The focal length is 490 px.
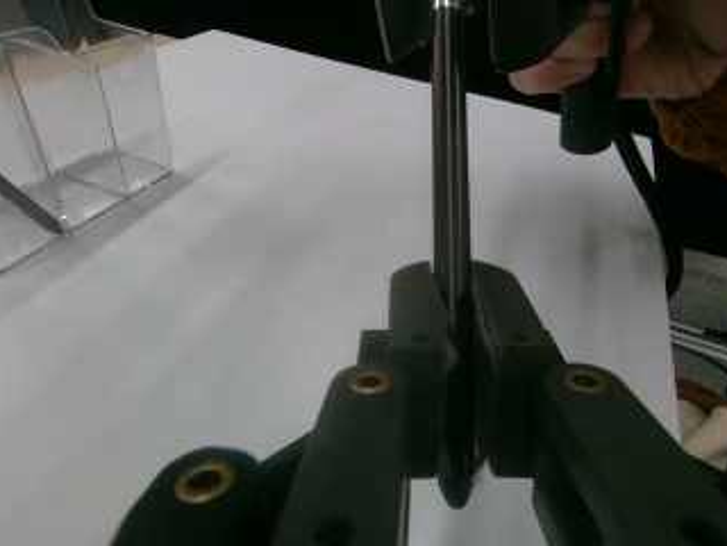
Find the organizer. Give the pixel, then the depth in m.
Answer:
(37,126), 0.238 m

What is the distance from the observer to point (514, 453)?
0.08 metres

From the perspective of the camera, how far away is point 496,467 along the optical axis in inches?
3.12

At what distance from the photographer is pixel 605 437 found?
5.7cm

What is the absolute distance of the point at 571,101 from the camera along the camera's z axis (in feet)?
0.74

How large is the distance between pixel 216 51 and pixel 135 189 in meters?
0.29

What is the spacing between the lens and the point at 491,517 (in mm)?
173

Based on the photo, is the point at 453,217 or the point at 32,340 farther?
the point at 32,340

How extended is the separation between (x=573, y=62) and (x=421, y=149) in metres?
0.21

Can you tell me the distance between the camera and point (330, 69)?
0.52m

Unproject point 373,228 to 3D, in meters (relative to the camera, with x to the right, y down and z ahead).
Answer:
(0.007, -0.028, 0.307)

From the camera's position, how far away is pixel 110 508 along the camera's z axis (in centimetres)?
16.8

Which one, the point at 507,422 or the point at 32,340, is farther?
the point at 32,340

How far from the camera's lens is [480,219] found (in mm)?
326

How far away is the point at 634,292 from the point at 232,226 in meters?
0.24

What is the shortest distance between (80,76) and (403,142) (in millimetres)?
233

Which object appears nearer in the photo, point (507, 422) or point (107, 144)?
point (507, 422)

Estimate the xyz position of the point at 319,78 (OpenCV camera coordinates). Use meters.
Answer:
(-0.044, -0.196, 0.500)
